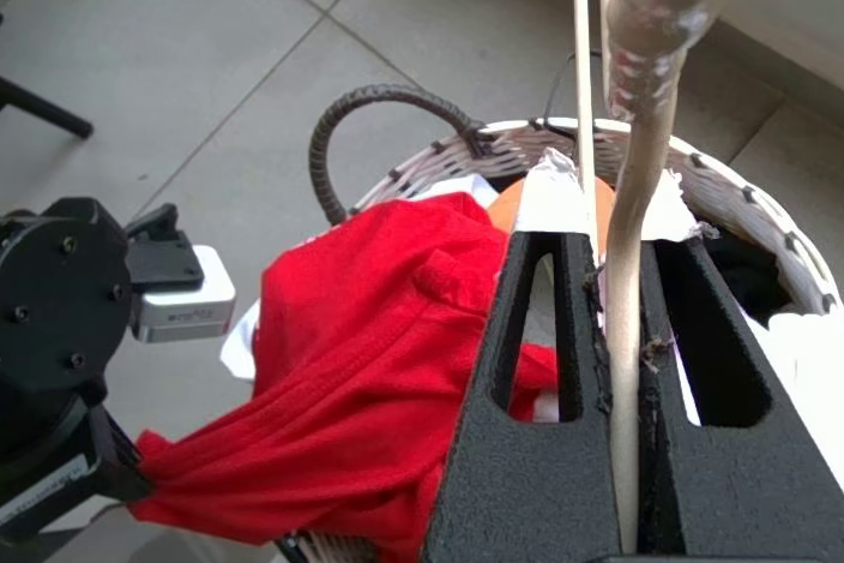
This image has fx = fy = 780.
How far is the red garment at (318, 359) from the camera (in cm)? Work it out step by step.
Physical size ≈ 17.8 cm
Endpoints: (269, 540), (359, 214)
Apparent size = √((359 - 269)² + (540 - 214)²) = 338 px
Distance = focal length · physical size / apparent size = 780 · 17.8 / 338 = 41.1 cm
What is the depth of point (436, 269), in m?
0.40
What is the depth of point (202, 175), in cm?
105.4
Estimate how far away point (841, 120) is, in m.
0.78
